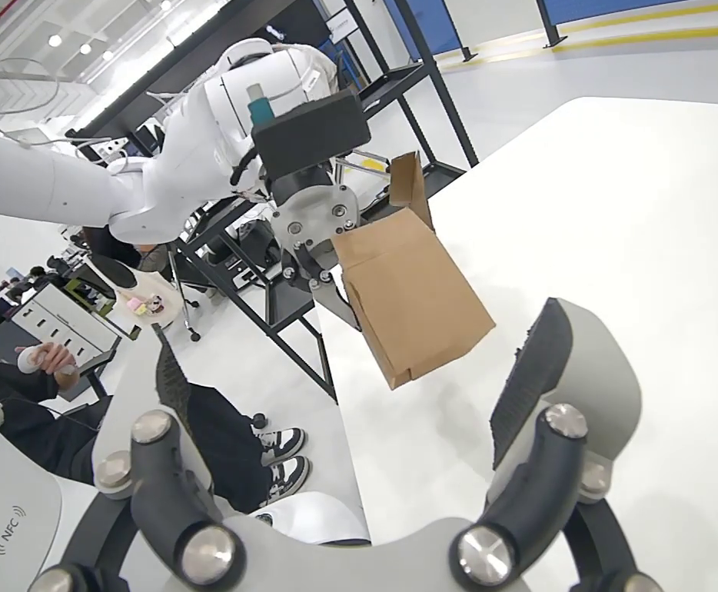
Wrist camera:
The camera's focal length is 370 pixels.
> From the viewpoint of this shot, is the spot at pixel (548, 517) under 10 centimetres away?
yes
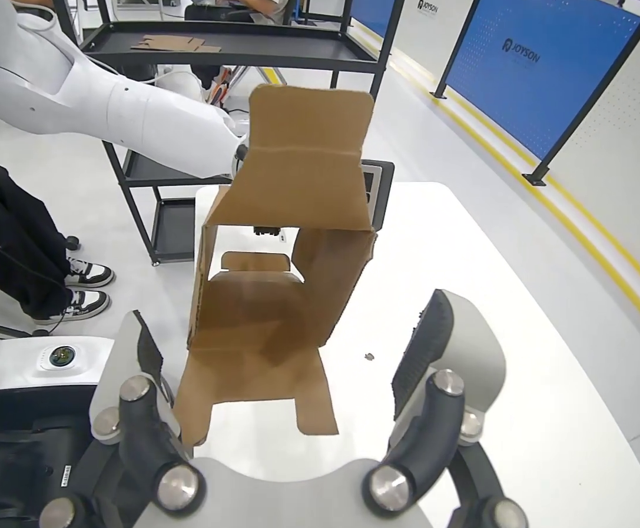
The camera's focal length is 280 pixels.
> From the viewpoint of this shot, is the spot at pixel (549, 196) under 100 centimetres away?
no
